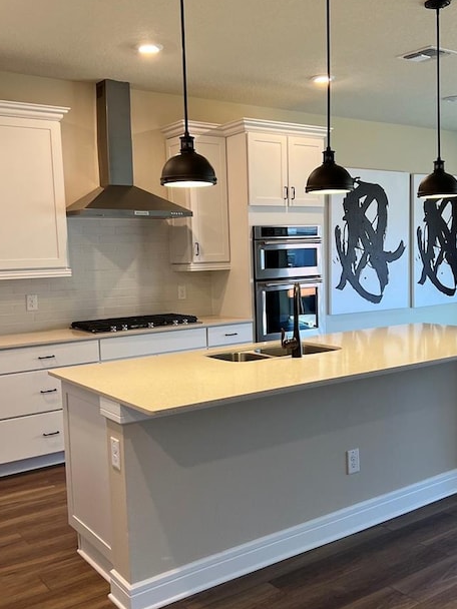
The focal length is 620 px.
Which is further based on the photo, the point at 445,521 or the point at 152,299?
the point at 152,299

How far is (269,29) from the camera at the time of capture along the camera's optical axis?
3.75m

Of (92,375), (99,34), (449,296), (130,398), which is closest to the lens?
(130,398)

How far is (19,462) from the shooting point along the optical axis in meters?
4.22

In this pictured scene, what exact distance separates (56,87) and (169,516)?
343cm

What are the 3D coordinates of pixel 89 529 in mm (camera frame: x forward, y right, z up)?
(2850, -636, -1032)

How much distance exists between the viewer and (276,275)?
5218mm

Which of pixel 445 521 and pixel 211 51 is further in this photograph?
pixel 211 51

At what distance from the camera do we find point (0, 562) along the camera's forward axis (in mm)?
2986

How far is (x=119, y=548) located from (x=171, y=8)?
2736 millimetres

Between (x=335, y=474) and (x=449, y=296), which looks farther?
(x=449, y=296)

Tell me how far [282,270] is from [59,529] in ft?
9.13

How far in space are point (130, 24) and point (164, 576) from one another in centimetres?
293

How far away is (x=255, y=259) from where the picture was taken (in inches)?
201

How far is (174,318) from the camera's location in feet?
16.2

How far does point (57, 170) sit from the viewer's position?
174 inches

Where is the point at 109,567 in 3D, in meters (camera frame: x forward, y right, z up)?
(2.79, -0.53, -1.18)

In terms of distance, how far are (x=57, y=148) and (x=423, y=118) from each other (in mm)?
3967

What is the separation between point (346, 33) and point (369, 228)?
2977mm

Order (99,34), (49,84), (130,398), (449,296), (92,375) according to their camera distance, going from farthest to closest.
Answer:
(449,296), (49,84), (99,34), (92,375), (130,398)

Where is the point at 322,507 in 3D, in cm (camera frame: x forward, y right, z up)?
(307, 47, -101)

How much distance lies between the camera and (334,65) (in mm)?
4541

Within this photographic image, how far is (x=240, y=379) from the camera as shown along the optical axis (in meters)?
2.68
